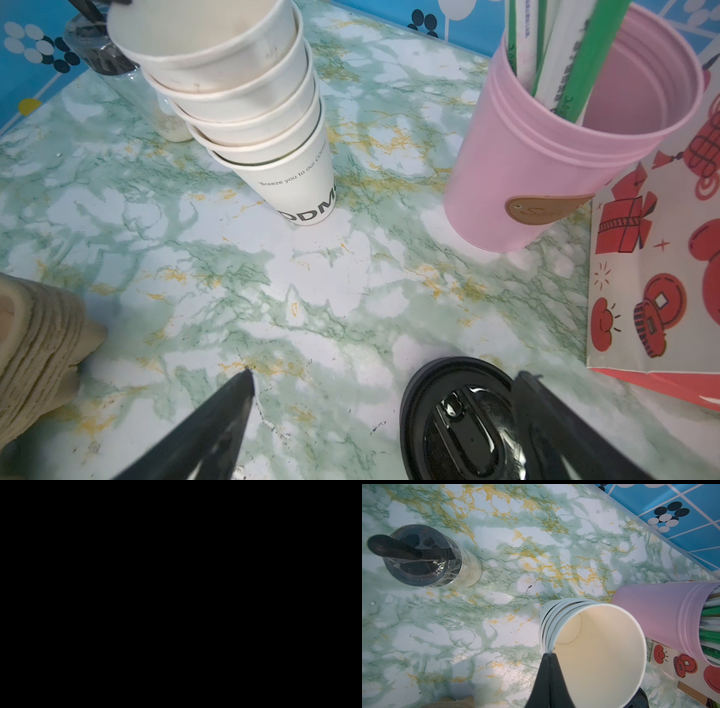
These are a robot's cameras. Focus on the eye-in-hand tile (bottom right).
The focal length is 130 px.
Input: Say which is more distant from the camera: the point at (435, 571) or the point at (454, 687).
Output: As for the point at (435, 571) and the point at (454, 687), the farther away is the point at (454, 687).
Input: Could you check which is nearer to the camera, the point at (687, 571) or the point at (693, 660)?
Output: Depth-wise, of the point at (687, 571) and the point at (693, 660), the nearer is the point at (693, 660).
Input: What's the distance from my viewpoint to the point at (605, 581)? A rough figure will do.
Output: From where the picture was taken, the point at (605, 581) is about 31 cm away.
